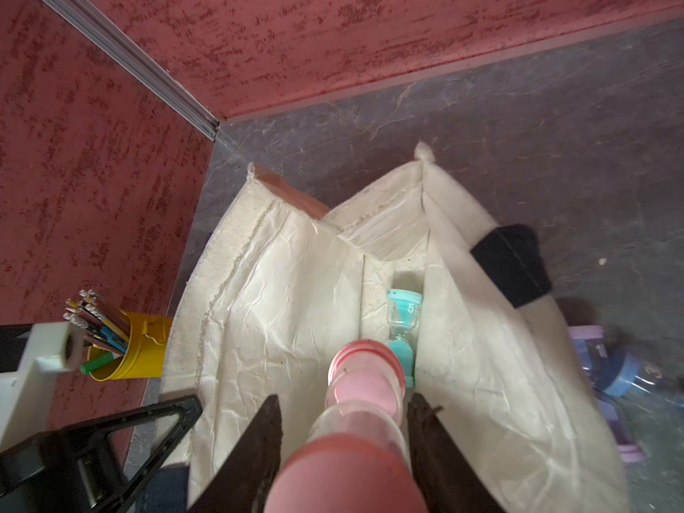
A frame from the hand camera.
Input: So how far away from us is the point at (x=109, y=284) in this picture? Give it in cm.
Output: 52
Input: So how far away from us is the yellow pencil cup at (x=134, y=351) in this picture? Give it in cm.
Output: 40
Input: So how far away from us is the point at (x=364, y=207) in this picture? Give it in cm.
Output: 18
Input: So how far away from us is the teal hourglass at (x=404, y=317) in this picture? Give it in cm.
Output: 35
Input: So how far away from us is the point at (x=455, y=437) in this picture? Give it in cm.
Output: 26
Input: So how far away from us is the point at (x=168, y=476) in this picture? Give it in cm.
Output: 21
